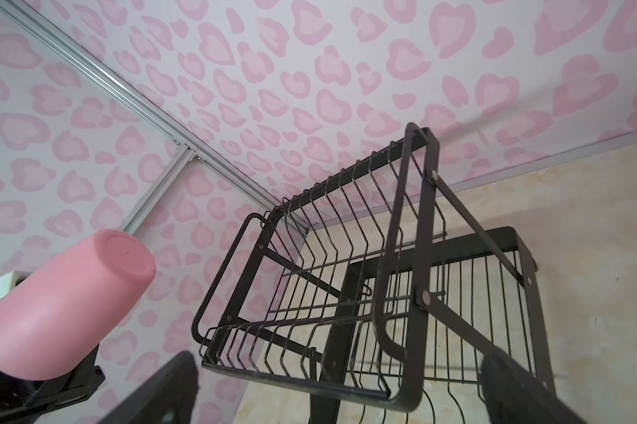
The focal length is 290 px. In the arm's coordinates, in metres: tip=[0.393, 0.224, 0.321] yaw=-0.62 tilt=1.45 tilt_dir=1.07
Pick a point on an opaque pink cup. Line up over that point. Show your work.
Opaque pink cup: at (41, 328)
Going straight down, the gripper lands: below the picture
Gap right in the picture ~ -0.231 m
Gap up in the picture ~ 0.079 m
Picture right, in the arm's axes = (cos(yaw), sin(yaw)) = (cos(-0.62), sin(-0.62)) = (0.814, -0.581)
Picture up, in the arm's axes = (-sin(yaw), cos(yaw)) = (0.581, 0.814)
Move = gap right * picture right + gap up * picture up = -0.231 * (0.814, -0.581) + 0.079 * (0.581, 0.814) = (-0.142, 0.199) m
New position = tip + move = (0.393, 0.224) + (-0.142, 0.199) = (0.251, 0.423) m
Length of the move = sqrt((-0.142)**2 + 0.199**2) = 0.244 m
Lined up to begin with (within 0.02 m)? 0.244 >= 0.02, so no
